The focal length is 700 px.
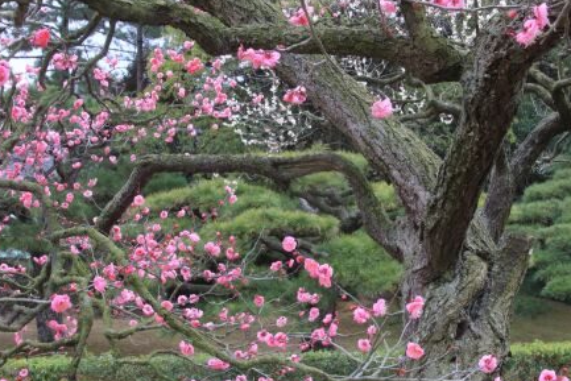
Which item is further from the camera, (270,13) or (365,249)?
(365,249)

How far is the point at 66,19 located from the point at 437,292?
32.2 ft

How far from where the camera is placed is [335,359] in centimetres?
744

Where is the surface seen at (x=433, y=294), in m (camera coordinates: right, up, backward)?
(0.63, -0.44, -2.96)

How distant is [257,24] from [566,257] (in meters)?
7.85

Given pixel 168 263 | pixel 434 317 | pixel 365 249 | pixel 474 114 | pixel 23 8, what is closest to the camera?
pixel 23 8

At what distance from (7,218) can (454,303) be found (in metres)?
6.41

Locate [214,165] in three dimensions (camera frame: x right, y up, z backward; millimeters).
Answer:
(-387, 136, -3822)

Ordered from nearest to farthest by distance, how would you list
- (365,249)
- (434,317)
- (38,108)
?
(434,317), (38,108), (365,249)

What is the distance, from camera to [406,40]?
2734mm

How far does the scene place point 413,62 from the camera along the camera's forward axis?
2801mm

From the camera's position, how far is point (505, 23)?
90.4 inches

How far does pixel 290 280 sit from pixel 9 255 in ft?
11.9

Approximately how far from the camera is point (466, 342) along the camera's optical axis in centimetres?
293

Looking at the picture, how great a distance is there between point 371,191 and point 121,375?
13.9 ft

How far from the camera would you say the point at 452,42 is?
2889mm

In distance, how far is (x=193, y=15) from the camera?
2815mm

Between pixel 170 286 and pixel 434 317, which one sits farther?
pixel 170 286

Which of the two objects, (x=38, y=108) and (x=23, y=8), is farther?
(x=38, y=108)

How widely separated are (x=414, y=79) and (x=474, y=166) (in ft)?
2.21

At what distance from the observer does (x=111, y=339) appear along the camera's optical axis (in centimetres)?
216

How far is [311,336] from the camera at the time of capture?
3.25 meters

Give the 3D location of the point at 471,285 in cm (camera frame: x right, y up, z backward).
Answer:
(79, -40, -296)
